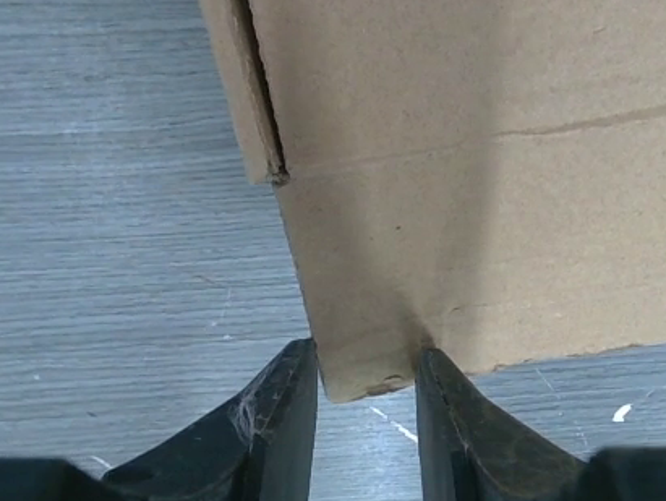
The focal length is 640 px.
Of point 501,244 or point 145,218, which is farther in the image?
point 145,218

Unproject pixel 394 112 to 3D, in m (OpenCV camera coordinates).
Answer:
(0.011, -0.024, 0.111)

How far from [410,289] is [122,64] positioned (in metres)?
0.099

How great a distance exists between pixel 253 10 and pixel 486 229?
0.058m

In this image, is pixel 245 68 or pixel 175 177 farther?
pixel 175 177

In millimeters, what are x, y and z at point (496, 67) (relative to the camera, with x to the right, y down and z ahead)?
(28, -31, 108)

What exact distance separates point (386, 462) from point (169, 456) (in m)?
0.173

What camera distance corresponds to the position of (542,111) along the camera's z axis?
0.112m

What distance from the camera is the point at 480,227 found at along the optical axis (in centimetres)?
12.3

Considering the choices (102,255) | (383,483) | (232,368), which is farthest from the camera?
(383,483)

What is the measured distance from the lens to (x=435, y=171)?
11.7 cm

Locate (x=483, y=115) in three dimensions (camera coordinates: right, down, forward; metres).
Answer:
(0.027, -0.024, 0.112)

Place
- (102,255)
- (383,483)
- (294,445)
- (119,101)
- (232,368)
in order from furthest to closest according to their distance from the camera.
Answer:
(383,483) → (232,368) → (102,255) → (119,101) → (294,445)

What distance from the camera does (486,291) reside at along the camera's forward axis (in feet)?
0.430

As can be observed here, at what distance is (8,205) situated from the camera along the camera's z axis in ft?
0.616

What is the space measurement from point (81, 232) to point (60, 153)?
0.025 metres

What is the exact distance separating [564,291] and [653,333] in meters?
0.027

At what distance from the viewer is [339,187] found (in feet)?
0.385

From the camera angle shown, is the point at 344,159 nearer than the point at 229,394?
Yes

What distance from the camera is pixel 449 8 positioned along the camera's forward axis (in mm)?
103

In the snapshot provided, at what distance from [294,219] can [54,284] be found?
4.46 inches

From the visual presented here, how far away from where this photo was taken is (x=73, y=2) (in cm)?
16.3

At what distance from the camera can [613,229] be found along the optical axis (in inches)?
4.90
